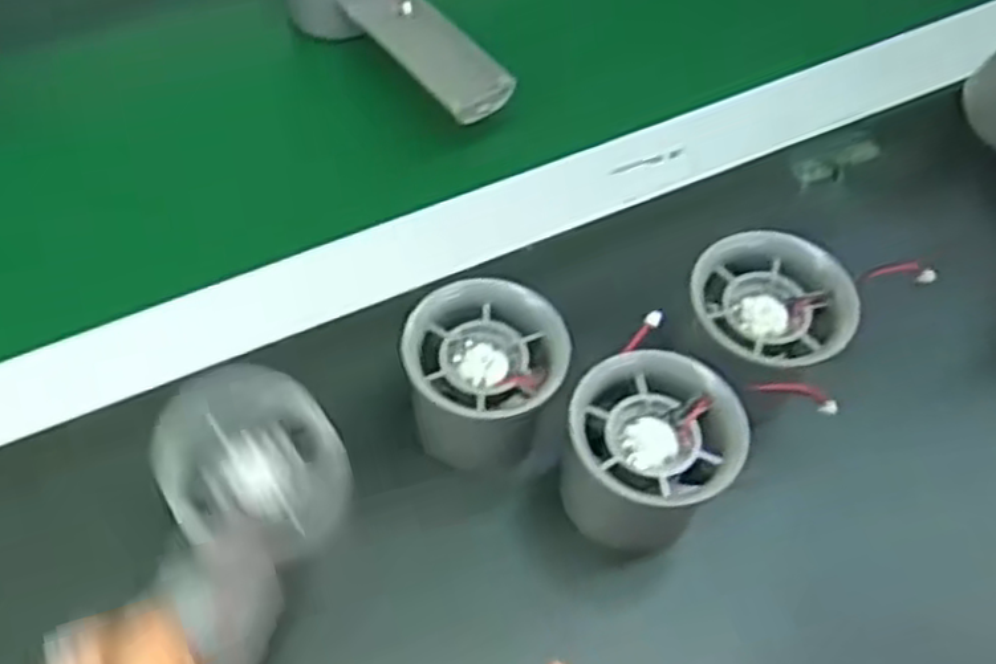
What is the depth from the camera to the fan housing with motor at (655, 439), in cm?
32.7
